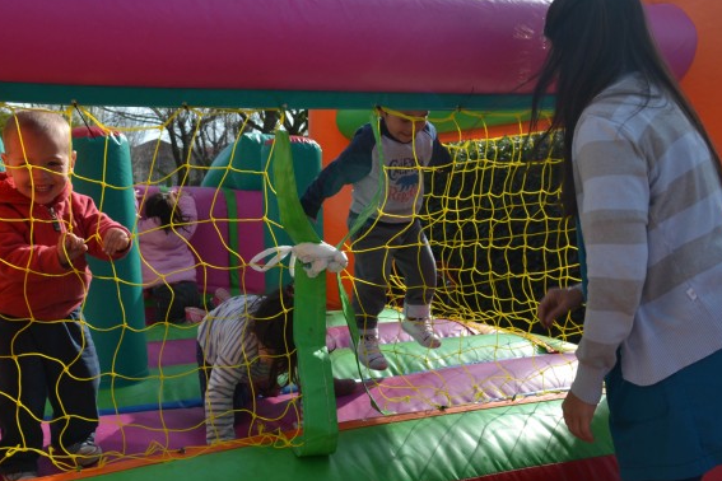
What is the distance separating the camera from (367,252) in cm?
295

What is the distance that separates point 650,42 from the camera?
147cm

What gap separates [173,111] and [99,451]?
87 centimetres

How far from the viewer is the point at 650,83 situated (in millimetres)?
1432

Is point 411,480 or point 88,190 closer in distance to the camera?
point 411,480

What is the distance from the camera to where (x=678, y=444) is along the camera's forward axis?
1.35 metres

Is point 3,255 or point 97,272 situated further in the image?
point 97,272

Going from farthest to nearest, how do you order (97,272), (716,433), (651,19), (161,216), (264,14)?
(161,216)
(97,272)
(651,19)
(264,14)
(716,433)

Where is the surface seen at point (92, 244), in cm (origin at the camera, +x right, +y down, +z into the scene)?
(-73, 1, 205)

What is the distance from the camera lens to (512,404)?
207 cm

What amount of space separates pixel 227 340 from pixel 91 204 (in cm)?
54

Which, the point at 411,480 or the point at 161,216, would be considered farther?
the point at 161,216

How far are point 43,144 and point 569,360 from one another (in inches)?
69.5

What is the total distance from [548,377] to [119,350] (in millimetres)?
1455

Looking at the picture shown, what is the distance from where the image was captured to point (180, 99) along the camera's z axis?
1626mm

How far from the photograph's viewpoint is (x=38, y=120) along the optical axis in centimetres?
179

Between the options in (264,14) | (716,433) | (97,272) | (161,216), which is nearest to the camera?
(716,433)

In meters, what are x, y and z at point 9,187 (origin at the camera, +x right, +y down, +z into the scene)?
(-0.88, -0.13, 1.90)

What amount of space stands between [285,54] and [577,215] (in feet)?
2.21

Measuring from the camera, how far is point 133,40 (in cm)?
148

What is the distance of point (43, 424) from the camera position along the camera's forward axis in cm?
216

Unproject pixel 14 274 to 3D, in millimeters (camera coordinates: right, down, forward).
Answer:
(-863, 83, 1876)

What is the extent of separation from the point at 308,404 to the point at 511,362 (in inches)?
45.0
